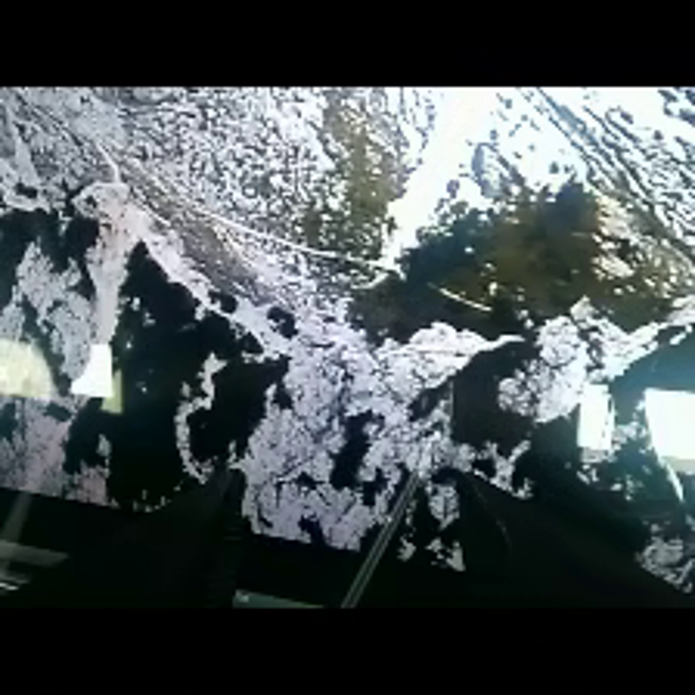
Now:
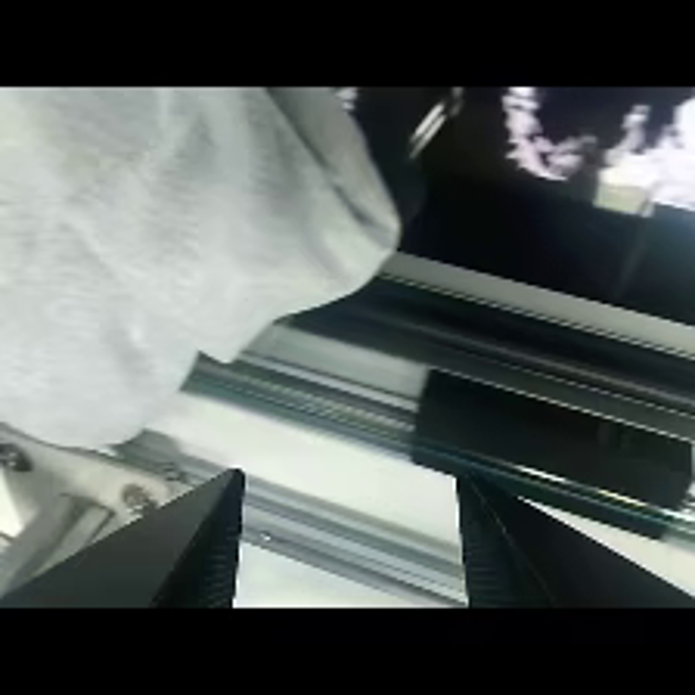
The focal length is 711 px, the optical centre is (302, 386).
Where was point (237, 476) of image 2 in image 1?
on the gripper
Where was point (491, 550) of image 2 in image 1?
on the gripper
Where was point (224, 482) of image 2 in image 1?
on the gripper
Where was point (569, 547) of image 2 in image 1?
on the gripper
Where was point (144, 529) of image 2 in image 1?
on the gripper
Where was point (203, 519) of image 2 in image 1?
on the gripper
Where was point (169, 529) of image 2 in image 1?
on the gripper
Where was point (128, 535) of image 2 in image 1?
on the gripper
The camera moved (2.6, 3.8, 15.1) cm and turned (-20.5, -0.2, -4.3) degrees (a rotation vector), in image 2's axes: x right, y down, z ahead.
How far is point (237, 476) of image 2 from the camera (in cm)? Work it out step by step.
In image 1: it moves with the camera, so can't triangulate
Estimated depth ≈ 15.8 cm
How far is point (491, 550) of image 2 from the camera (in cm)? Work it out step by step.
In image 1: it moves with the camera, so can't triangulate
Estimated depth ≈ 14.1 cm
